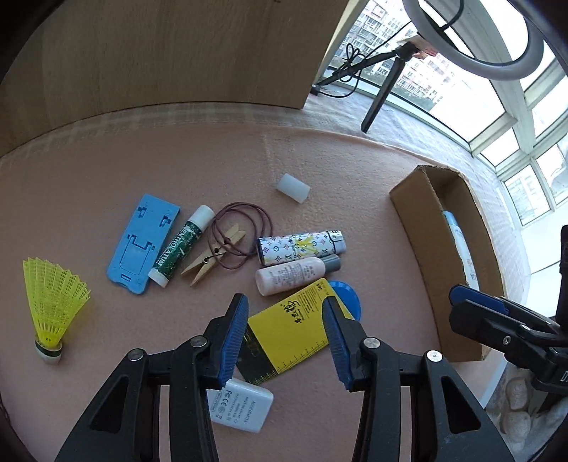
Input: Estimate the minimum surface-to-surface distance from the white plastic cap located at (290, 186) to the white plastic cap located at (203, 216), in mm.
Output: 68 millimetres
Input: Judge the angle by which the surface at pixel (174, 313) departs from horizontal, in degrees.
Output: 0 deg
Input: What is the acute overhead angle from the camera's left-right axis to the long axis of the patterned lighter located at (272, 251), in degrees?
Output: 15 deg
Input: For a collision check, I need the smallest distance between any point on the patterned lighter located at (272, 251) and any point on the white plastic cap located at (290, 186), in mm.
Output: 35 millimetres
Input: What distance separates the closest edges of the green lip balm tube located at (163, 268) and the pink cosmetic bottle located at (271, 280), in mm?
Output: 50 millimetres
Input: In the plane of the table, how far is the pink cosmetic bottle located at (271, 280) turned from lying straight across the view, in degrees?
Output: 18 deg
